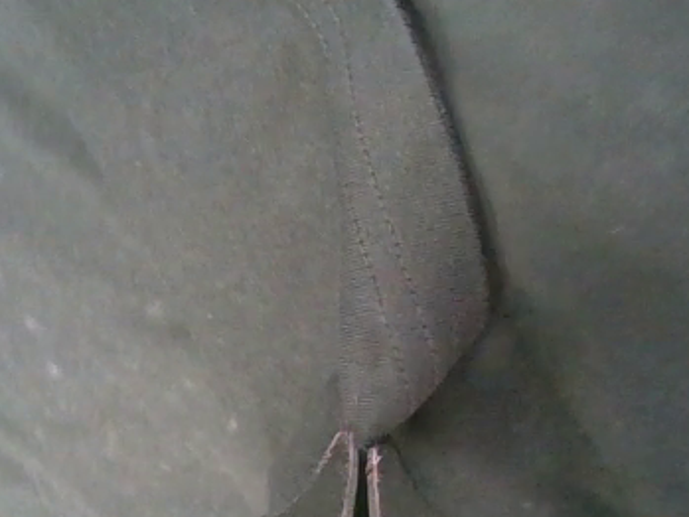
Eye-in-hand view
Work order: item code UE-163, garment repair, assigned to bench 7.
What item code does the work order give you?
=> UE-163
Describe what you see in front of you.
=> A dark grey-green cloth fills the view, with a darker stitched flap of fabric running down the middle towards two thin pinkish tips at the bottom edge.
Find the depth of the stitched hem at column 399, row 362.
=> Close to 14.2 cm.
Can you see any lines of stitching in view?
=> Yes, there are lines of stitching in view.
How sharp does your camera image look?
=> The image looks rather soft and grainy, with little fine detail.
